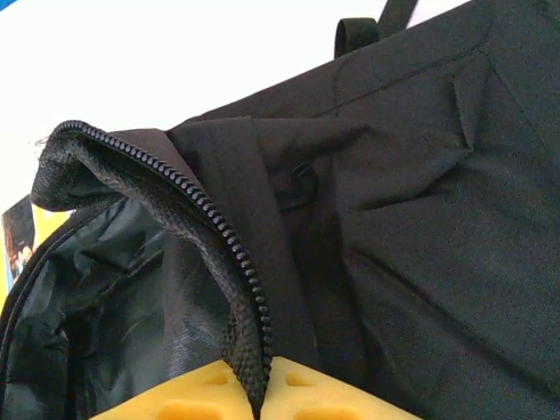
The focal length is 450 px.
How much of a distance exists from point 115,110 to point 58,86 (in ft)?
0.271

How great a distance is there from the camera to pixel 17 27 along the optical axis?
0.440 m

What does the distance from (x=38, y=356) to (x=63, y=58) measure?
0.346 m

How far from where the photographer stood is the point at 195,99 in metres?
0.458

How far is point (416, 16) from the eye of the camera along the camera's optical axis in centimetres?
38.9

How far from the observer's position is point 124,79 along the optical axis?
0.514 metres

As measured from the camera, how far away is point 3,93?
51.0 cm

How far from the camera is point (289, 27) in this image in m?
0.441

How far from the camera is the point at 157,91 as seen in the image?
485mm

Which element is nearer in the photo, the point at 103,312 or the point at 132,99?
the point at 103,312

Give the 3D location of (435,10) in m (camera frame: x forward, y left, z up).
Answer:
(0.385, -0.129, 0.167)

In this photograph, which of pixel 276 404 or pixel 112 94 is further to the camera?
pixel 112 94

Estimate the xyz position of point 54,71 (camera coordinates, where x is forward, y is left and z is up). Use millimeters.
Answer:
(497, 257, 158)

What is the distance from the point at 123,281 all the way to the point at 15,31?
0.311 meters

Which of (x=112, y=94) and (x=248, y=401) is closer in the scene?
(x=248, y=401)

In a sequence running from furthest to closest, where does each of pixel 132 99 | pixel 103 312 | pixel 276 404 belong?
pixel 132 99 > pixel 103 312 > pixel 276 404

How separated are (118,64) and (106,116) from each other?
6.1 centimetres

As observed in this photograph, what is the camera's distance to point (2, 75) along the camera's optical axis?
48.8 centimetres

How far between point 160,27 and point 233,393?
18.66 inches

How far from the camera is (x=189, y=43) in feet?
1.603

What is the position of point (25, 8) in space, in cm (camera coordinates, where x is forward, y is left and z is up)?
(42.3, 24.8, 19.6)

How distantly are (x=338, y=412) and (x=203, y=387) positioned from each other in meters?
0.023

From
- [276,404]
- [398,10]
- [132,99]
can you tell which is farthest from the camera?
[132,99]
